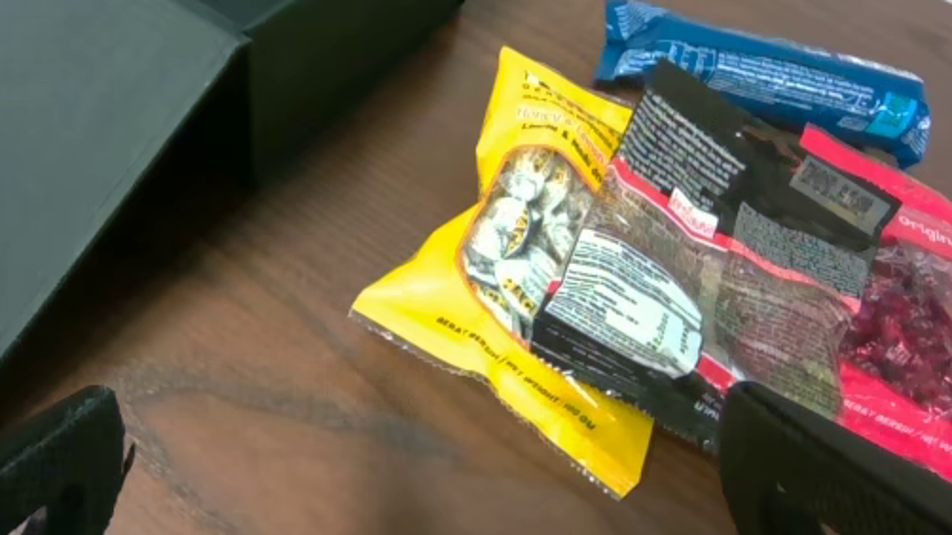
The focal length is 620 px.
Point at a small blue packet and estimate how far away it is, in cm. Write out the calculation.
Location: (793, 82)
Opposite edges: (608, 35), (929, 126)
Apparent size = √((929 - 608)² + (126 - 35)²) = 334 px
Real size ≈ 16.9 cm
Depth = focal length · real size / apparent size = 620 · 16.9 / 334 = 31.4 cm
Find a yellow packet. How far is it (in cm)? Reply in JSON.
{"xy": [457, 298], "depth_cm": 20.3}
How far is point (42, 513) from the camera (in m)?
0.085
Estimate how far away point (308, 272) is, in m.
0.237
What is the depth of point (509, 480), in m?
0.205
